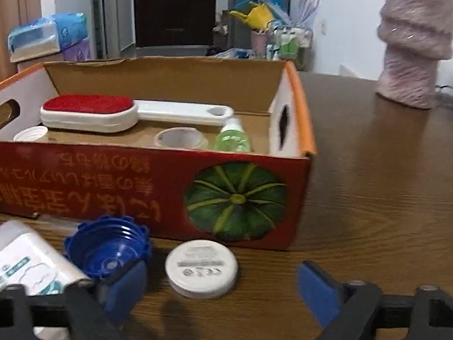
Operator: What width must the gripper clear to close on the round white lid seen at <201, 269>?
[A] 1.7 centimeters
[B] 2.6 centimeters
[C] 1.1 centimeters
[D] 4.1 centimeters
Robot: [D] 4.1 centimeters
